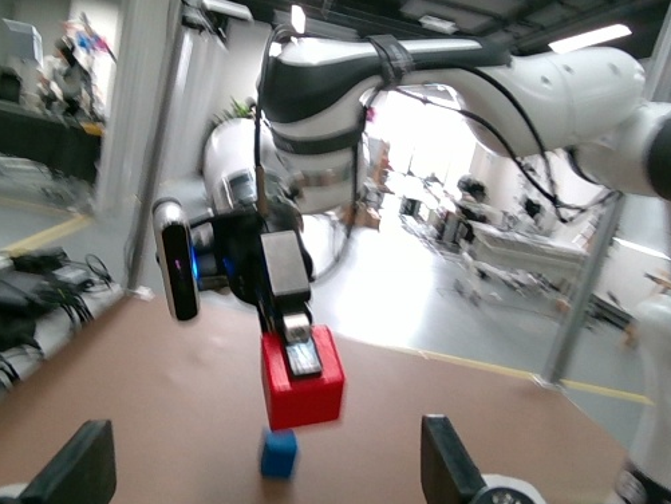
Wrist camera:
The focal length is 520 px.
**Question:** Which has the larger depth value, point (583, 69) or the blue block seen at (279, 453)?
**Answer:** The blue block seen at (279, 453)

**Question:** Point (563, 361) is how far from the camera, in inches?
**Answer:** 59.3 in

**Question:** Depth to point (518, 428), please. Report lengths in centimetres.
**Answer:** 117.6 cm

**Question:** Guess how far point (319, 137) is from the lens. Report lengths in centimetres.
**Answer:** 52.3 cm

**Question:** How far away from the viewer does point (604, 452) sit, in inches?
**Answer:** 45.9 in

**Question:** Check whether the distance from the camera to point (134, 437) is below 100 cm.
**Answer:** Yes

